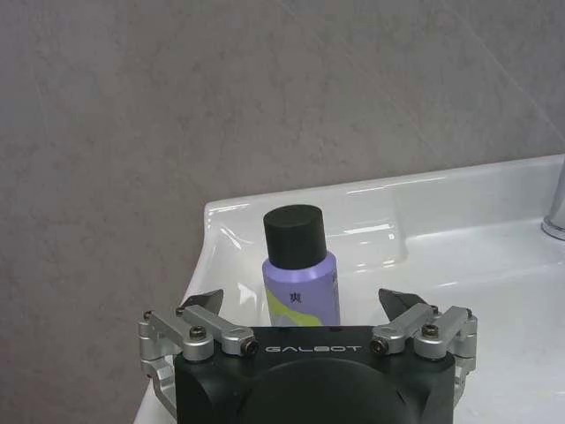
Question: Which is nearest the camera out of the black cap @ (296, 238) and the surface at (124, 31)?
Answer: The black cap @ (296, 238).

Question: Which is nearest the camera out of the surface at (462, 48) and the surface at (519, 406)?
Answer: The surface at (519, 406).

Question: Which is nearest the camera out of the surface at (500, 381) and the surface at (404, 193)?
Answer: The surface at (500, 381).

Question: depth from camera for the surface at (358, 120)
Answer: 0.383 m.

